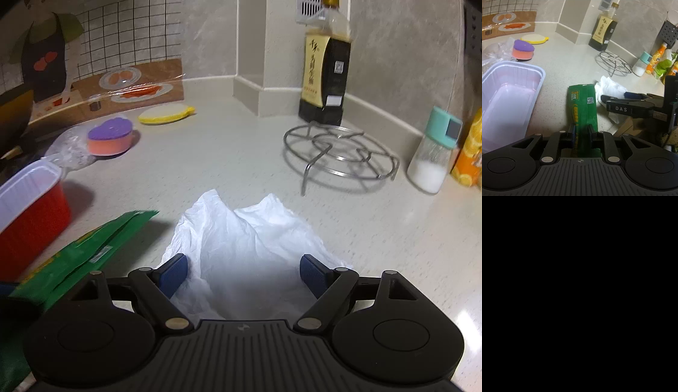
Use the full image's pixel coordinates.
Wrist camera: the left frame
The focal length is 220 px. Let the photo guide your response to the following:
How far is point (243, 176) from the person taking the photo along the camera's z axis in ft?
0.829

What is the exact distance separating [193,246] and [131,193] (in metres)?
0.124

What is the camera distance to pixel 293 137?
1.135 feet

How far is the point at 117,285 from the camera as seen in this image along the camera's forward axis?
0.257 ft

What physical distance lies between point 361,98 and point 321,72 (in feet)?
0.409

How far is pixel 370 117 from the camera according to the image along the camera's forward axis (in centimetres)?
36.0

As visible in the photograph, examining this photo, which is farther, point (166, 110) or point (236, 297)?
point (166, 110)

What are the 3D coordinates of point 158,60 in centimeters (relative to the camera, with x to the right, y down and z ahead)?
(-21.4, -36.5, 45.1)

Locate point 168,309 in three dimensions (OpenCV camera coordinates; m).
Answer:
(-0.023, 0.032, 0.061)

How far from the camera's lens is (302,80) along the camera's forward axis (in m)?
0.399

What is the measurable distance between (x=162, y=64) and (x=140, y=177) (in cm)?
39.3

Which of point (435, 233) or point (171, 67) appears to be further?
point (171, 67)

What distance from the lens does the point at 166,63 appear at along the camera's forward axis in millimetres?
461

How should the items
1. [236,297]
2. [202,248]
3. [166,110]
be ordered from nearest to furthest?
[236,297] < [202,248] < [166,110]

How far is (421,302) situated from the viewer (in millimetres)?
53

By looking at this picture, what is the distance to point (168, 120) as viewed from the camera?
0.391 m

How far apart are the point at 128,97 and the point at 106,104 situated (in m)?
0.064
